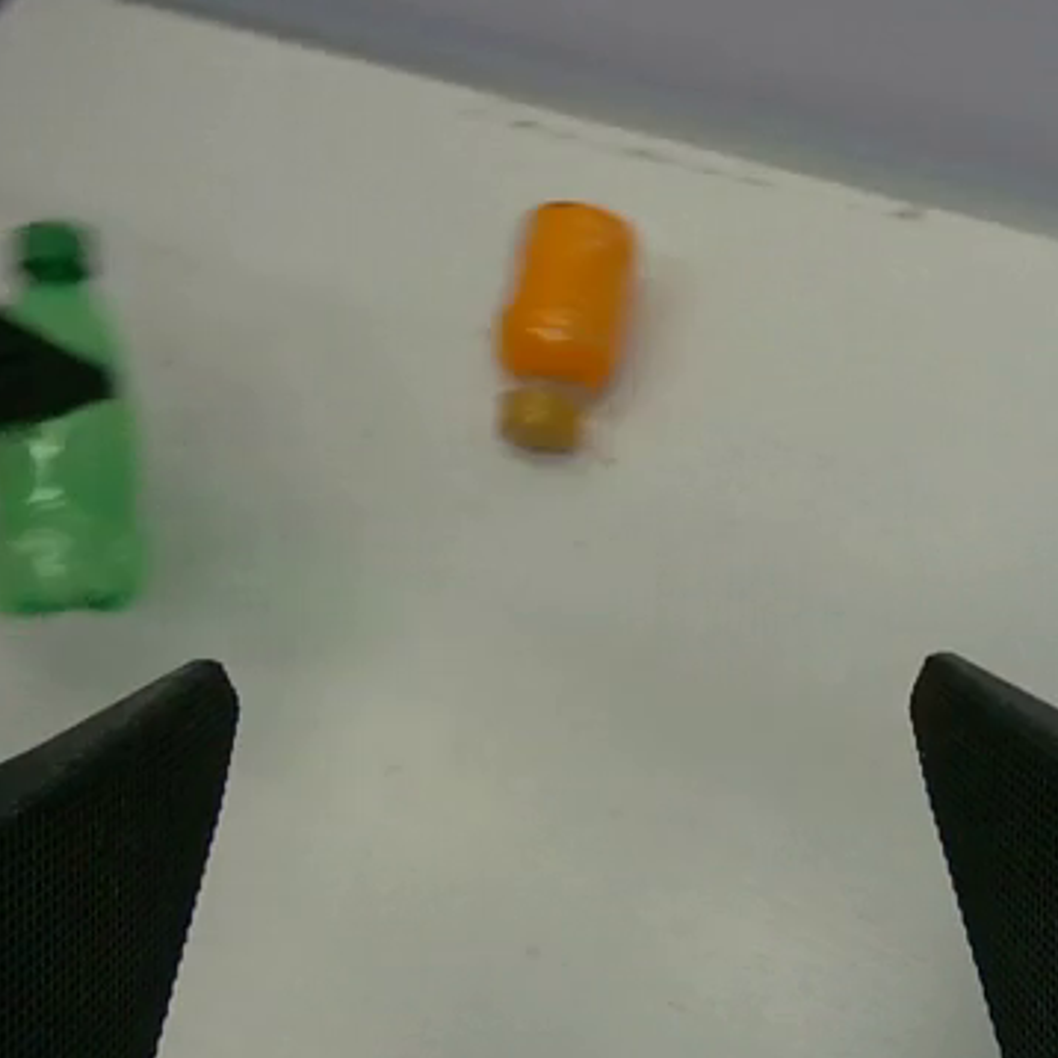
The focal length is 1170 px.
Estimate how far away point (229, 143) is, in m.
0.73
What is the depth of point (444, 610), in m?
0.56
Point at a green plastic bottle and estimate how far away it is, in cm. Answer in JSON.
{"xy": [66, 551], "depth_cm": 44.6}
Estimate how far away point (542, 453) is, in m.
0.59
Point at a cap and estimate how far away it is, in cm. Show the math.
Location: (539, 418)
Edge pixels: (500, 421), (583, 421)
Apparent span = 583 - 500 = 83 px
Real span ≈ 4.1 cm
Distance from the camera = focal length × real span / apparent span = 1170 × 4.1 / 83 = 57.8 cm
